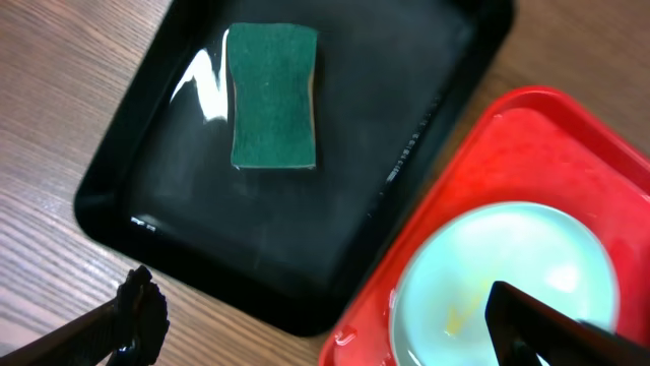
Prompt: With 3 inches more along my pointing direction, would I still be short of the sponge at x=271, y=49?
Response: Yes

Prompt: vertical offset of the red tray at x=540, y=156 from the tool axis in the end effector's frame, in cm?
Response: down 2.3

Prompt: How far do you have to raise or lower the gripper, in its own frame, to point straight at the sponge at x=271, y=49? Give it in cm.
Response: up 5.7

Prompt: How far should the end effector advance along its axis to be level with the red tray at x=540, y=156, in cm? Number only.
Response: 17.4

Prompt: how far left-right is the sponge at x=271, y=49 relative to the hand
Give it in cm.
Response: left 3.4

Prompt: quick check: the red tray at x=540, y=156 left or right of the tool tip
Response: right

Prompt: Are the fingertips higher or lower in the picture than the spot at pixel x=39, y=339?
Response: Higher

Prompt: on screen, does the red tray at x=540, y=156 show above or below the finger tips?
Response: Above

